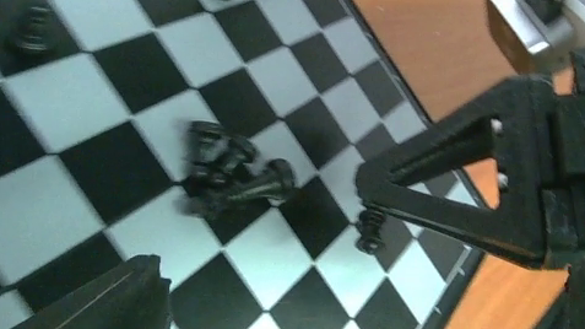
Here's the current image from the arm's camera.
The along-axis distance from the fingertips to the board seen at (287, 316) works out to seventy-five millimetres.
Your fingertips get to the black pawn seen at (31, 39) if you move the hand one hundred twenty-five millimetres to the left, twenty-two millimetres up and ninety-eight millimetres forward.
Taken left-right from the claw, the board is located thirty-four millimetres to the left.
